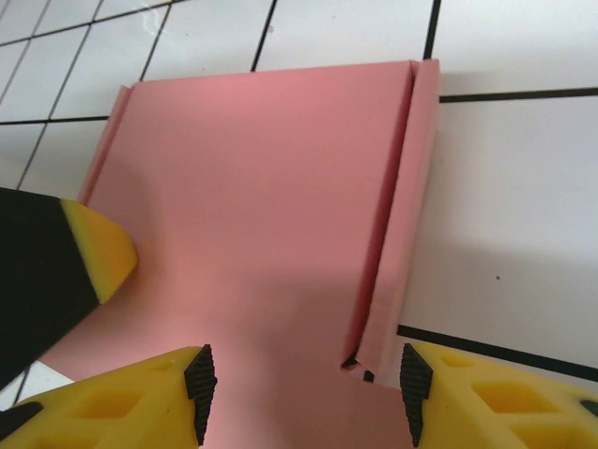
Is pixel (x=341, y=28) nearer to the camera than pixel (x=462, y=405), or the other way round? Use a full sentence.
Of the two, pixel (x=462, y=405) and pixel (x=341, y=28), the one nearest the camera is pixel (x=462, y=405).
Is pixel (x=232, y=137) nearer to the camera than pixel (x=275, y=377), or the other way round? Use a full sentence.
Of the two, pixel (x=275, y=377) and pixel (x=232, y=137), the one nearest the camera is pixel (x=275, y=377).
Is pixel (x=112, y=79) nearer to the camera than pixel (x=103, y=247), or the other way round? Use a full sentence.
Of the two, pixel (x=103, y=247) and pixel (x=112, y=79), the one nearest the camera is pixel (x=103, y=247).
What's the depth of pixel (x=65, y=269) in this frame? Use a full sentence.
The depth of pixel (x=65, y=269) is 4.3 in.
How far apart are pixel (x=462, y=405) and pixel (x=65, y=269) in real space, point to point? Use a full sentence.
Measured in 3D, the distance from pixel (x=462, y=405) to pixel (x=65, y=269) is 4.3 in.
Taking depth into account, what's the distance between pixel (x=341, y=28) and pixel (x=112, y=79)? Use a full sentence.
The estimated distance from pixel (x=112, y=79) to pixel (x=341, y=28) is 7.3 in.
